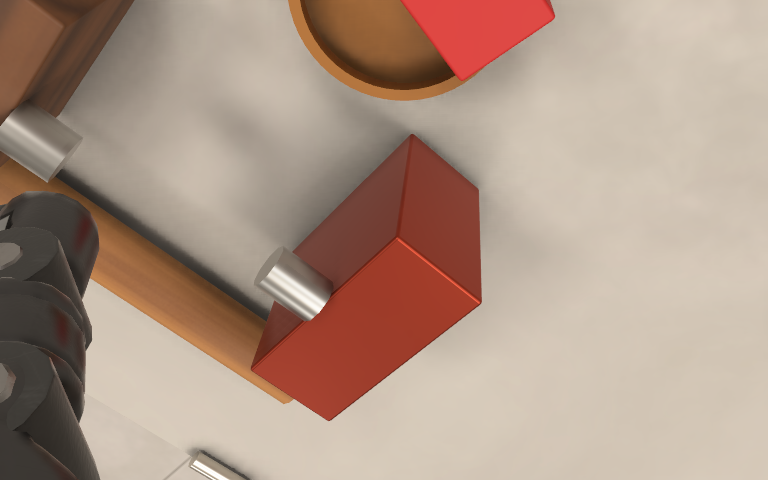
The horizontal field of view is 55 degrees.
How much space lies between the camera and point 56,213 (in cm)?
13.3

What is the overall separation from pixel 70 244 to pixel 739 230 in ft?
1.486

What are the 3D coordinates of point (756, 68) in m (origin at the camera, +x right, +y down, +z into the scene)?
(0.213, -0.098, 0.420)

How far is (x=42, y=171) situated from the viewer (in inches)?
13.85

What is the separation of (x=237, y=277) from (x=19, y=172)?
16.1cm

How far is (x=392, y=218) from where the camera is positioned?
0.385 m

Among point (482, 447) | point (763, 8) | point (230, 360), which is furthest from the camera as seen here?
point (482, 447)

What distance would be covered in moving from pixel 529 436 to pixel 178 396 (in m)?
0.295

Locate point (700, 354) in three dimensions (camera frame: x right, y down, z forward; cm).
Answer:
(23.3, 8.4, 54.0)

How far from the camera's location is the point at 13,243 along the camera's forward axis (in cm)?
12.1

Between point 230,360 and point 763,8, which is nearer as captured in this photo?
point 763,8

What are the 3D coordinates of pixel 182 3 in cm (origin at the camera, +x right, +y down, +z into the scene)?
(-11.8, -13.9, 43.1)

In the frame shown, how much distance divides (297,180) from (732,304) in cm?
31.4

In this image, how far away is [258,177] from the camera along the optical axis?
1.613ft

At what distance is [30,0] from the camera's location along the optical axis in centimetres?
31.4

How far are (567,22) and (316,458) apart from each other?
1.385 ft

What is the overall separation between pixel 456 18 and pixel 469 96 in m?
0.130

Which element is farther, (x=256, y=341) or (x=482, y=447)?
(x=482, y=447)

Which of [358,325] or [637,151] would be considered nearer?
[358,325]

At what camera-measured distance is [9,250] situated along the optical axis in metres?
0.119

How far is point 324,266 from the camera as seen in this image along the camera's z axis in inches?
16.96

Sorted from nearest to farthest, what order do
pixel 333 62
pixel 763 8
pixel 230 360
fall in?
pixel 333 62 < pixel 763 8 < pixel 230 360

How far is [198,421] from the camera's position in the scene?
2.075 ft
